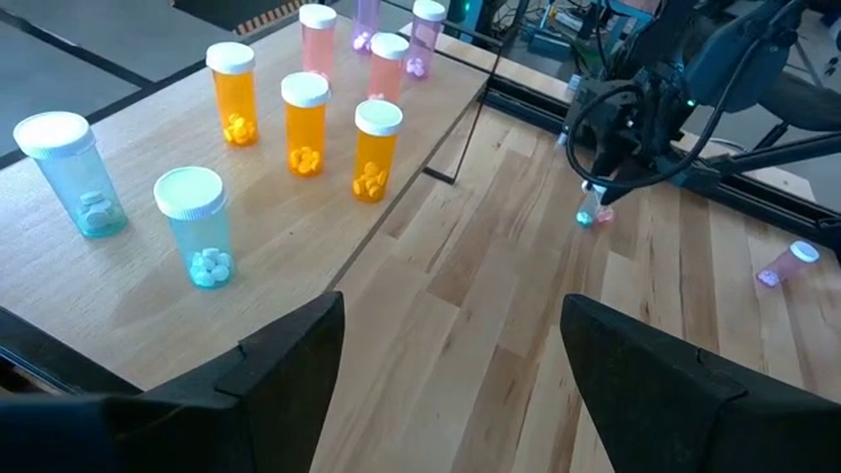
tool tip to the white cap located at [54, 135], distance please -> approx. 7.7 inches
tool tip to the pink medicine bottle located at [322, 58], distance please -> approx. 11.6 inches
